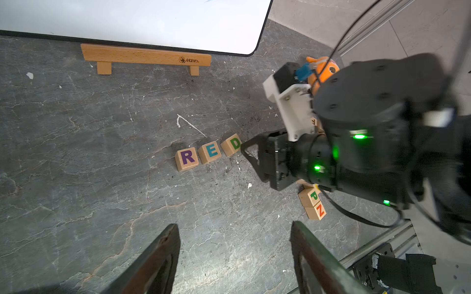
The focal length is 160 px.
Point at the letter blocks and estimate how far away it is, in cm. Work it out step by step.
Location: (210, 153)
Opposite edges: (206, 143), (212, 161)
Span in pixels = sqrt((212 - 206)^2 + (161 - 143)^2) = 19 px
Real span ≈ 3.1 cm
Distance from the camera = focal length * real span / span in pixels = 160 * 3.1 / 19 = 26.1 cm
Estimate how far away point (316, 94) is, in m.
0.133
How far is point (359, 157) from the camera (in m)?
0.123
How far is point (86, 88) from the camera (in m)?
0.256
